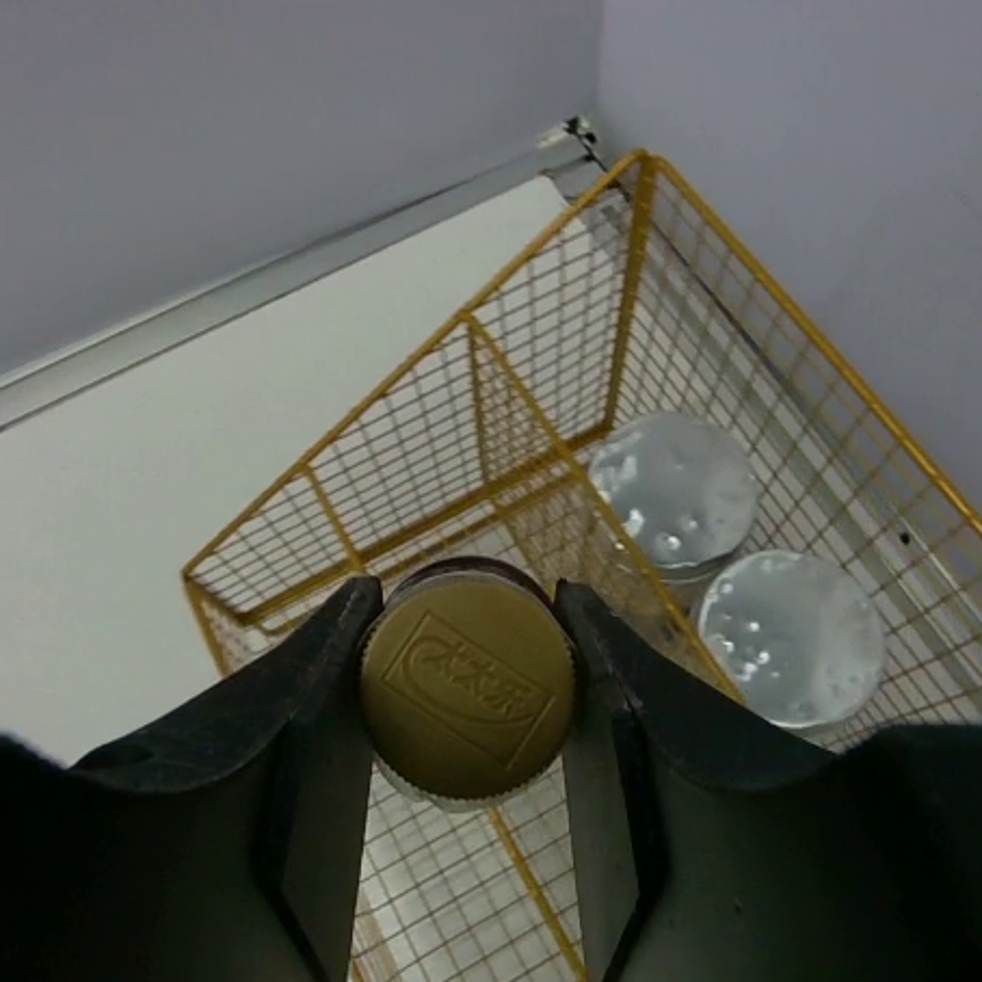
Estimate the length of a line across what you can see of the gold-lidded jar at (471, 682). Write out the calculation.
Actual size ≈ 2.7 cm
Edge pixels: (360, 682), (576, 682)
Size in the image = 576 - 360 = 216 px
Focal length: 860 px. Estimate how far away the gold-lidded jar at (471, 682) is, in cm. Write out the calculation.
Distance = focal length × actual size / size in the image = 860 × 2.7 / 216 = 10.8 cm
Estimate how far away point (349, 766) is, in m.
0.11
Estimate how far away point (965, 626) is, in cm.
47.0
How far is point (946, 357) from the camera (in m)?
0.41
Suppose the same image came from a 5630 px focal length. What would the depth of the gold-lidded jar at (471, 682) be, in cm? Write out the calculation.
Distance = focal length × actual size / size in the image = 5630 × 2.7 / 216 = 70.4 cm
